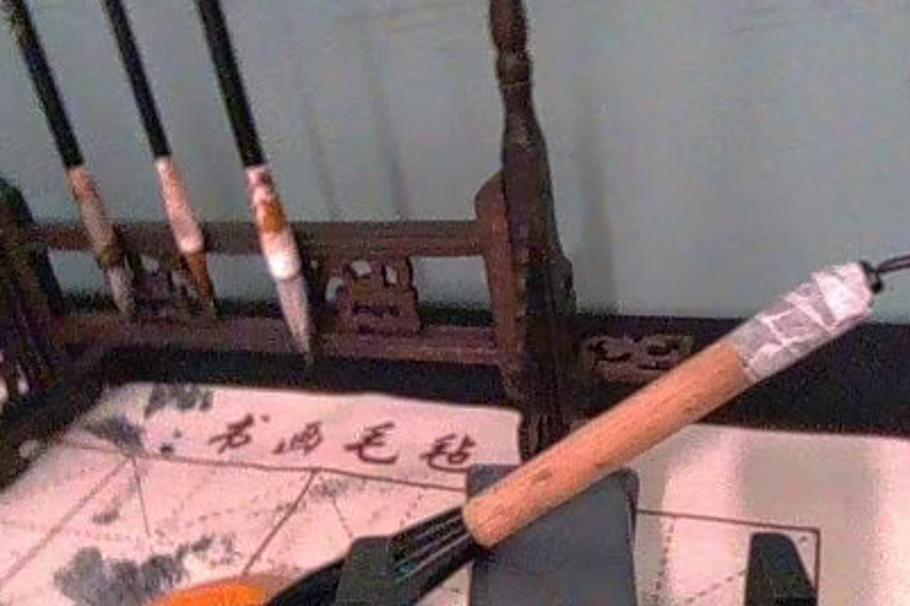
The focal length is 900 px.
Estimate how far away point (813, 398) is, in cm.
38.4
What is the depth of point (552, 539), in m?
0.242
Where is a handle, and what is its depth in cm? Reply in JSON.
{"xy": [831, 303], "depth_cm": 19.4}
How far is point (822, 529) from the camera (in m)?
0.313
